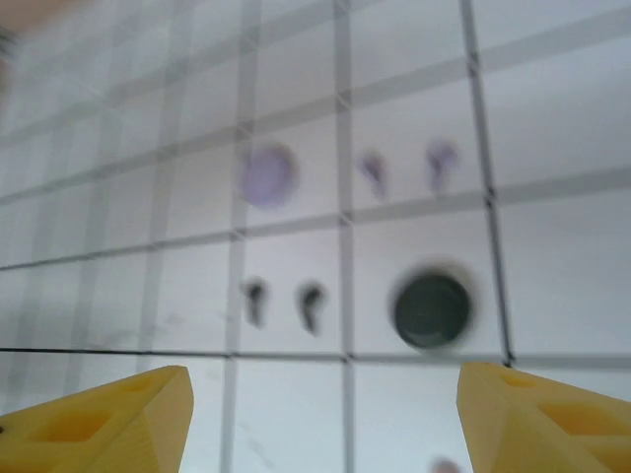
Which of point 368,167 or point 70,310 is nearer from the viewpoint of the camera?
point 368,167

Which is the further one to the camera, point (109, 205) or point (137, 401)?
point (109, 205)

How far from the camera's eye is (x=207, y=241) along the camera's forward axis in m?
0.348

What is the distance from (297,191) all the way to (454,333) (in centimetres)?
16.2

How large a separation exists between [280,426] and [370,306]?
10.8 centimetres

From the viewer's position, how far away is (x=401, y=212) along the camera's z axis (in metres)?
0.273

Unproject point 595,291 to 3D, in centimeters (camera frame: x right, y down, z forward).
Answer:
(15.4, 2.8, 21.1)

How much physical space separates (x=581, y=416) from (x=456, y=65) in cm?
26.8

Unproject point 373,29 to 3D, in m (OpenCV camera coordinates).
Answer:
(0.048, -0.175, 0.320)

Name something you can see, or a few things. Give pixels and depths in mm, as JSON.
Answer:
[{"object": "black case", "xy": [431, 308], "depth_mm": 231}]

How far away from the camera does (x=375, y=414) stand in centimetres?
24.9

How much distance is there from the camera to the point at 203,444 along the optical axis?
0.302m

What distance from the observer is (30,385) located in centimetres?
41.8

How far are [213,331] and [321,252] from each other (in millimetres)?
115

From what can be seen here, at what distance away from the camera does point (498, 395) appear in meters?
0.072

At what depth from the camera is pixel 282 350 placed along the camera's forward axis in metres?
0.290

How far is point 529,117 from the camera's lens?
24.8cm

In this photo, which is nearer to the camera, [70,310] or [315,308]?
[315,308]
